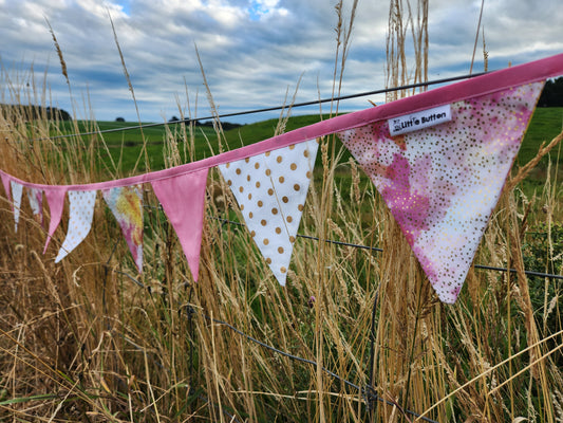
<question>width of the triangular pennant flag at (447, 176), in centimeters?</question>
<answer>roughly 13.9 centimeters</answer>
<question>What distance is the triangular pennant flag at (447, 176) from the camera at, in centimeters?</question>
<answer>It's roughly 44.2 centimeters from the lens.</answer>
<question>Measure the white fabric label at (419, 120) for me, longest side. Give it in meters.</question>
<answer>0.052 meters end to end.</answer>
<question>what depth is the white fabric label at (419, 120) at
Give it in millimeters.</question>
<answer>Somewhere near 448 millimeters.</answer>
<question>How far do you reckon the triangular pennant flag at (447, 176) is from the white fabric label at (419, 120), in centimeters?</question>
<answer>I'd say 5.1 centimeters.</answer>
